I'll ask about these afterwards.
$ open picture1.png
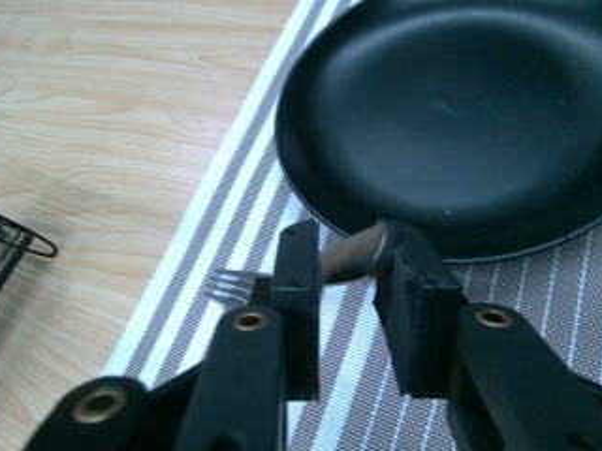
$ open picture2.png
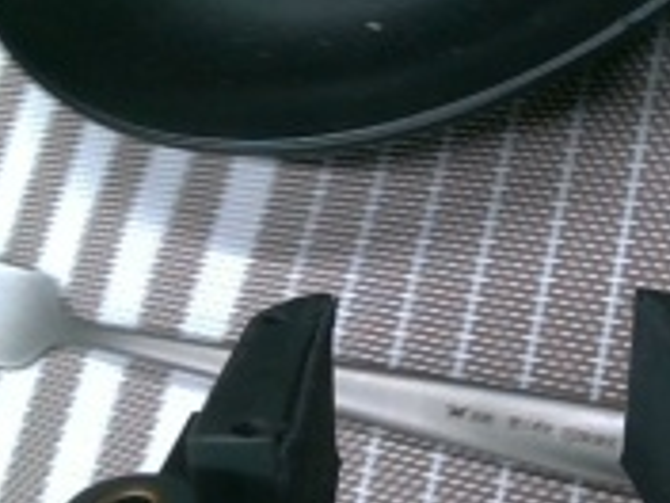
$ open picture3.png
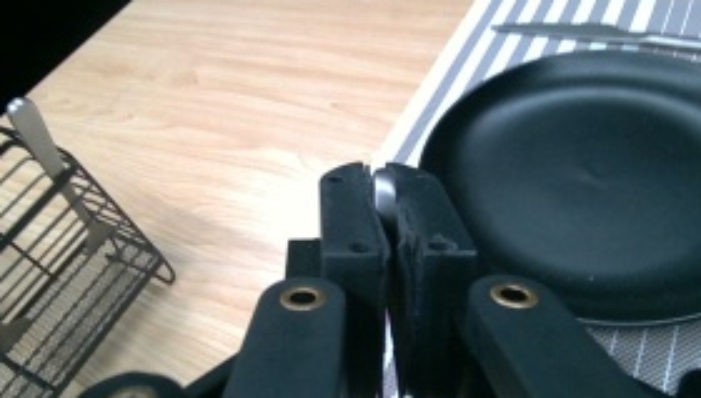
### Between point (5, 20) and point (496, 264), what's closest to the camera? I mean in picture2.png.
Point (496, 264)

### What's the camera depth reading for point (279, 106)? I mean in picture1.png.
Roughly 0.267 meters

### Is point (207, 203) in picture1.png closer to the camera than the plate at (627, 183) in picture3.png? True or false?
True

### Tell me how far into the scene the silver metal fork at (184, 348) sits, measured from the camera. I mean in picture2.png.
Roughly 0.177 meters

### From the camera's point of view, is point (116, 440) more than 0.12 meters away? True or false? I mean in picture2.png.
True

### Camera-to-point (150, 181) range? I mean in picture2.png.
Roughly 0.197 meters

